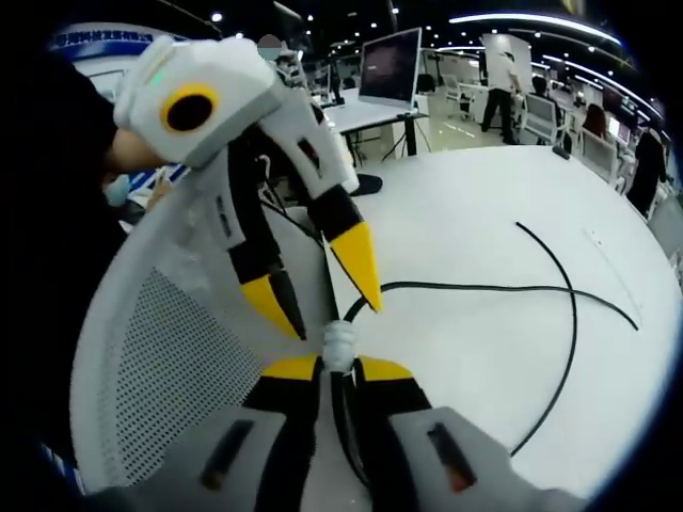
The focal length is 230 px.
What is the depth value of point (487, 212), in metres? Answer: 0.37 m
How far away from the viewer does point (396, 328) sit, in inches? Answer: 10 in
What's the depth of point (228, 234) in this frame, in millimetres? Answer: 117 mm
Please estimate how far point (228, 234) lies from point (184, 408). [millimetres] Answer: 133 mm
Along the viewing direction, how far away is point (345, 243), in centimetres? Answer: 11 cm
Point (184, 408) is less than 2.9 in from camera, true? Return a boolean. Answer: false
